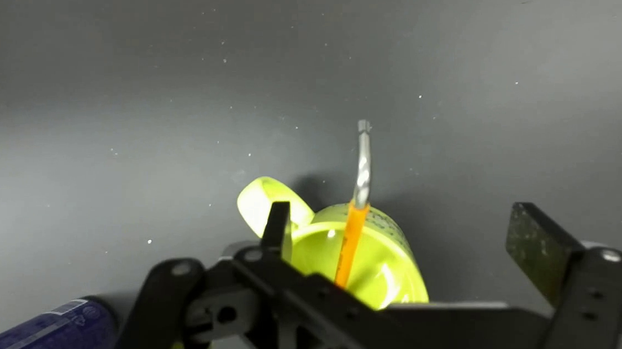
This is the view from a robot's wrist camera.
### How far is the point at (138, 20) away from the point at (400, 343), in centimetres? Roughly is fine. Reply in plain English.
A straight line from the point at (138, 20) to the point at (400, 343) would be 31 centimetres long.

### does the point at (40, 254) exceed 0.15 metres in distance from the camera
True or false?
true

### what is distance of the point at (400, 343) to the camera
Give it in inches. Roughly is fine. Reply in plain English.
From the lens, the point at (400, 343) is about 3 inches away.

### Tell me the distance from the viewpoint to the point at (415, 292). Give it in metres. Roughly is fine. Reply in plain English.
The z-distance from the camera to the point at (415, 292) is 0.19 metres.

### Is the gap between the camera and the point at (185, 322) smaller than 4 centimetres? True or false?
false

